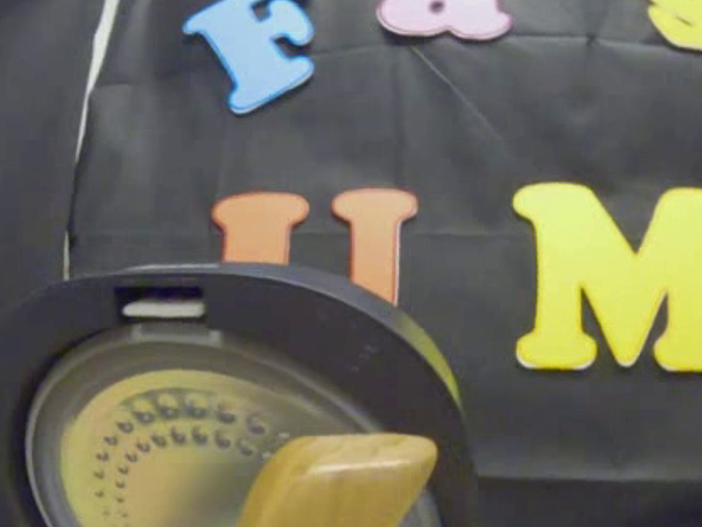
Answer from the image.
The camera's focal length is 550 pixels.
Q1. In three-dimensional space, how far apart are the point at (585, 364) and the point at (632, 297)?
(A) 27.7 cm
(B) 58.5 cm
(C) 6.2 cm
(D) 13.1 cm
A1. (D) 13.1 cm

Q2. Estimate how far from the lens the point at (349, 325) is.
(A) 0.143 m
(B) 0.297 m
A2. (A) 0.143 m

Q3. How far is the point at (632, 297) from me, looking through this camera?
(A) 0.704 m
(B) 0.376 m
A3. (A) 0.704 m

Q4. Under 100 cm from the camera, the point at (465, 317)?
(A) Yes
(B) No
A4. (A) Yes

